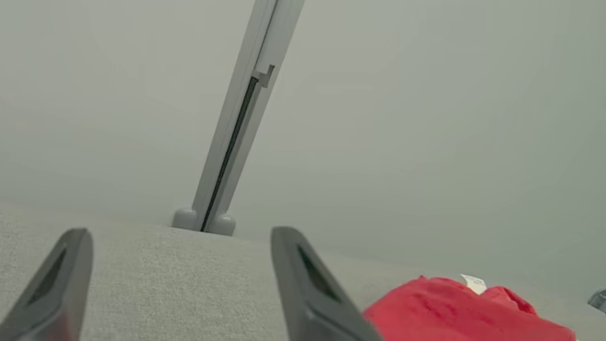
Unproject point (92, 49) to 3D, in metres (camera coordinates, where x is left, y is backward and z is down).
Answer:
(0.293, -0.604, -0.174)

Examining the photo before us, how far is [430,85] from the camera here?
2.711ft

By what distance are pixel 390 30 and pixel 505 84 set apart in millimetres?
245

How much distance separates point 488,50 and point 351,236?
1.269 feet

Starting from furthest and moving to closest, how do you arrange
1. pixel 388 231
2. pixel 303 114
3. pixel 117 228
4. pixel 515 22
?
pixel 388 231 > pixel 515 22 > pixel 303 114 > pixel 117 228

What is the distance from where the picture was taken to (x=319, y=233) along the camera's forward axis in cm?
86.5

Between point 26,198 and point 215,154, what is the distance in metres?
0.315

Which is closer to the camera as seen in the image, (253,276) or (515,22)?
(253,276)

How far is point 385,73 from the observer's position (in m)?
0.789

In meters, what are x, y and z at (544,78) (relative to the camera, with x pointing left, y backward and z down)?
(-0.407, -0.902, -0.155)

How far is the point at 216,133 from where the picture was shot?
2.378 ft

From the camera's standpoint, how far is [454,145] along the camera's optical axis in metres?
0.892

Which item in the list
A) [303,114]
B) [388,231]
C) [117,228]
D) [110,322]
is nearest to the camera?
[110,322]

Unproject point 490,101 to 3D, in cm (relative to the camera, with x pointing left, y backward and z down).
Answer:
(-31.6, -88.2, -11.5)

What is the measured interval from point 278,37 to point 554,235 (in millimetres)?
749

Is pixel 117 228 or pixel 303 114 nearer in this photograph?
pixel 117 228

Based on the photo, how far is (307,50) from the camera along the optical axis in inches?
28.69

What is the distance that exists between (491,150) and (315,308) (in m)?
0.911

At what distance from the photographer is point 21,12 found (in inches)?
21.70

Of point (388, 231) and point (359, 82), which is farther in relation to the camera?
point (388, 231)

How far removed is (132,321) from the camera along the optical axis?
0.268m

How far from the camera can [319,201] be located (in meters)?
0.841

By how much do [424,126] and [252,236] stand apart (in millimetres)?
354
